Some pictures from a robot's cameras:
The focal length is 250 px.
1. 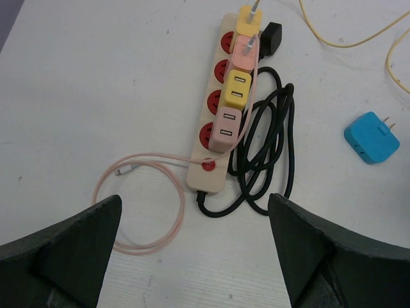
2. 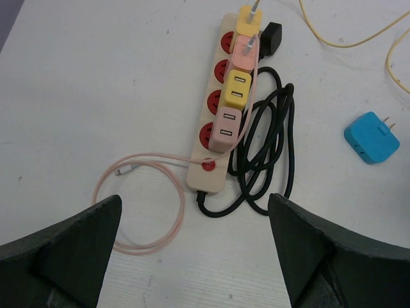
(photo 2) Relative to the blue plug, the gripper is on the left.
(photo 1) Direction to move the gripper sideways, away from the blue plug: left.
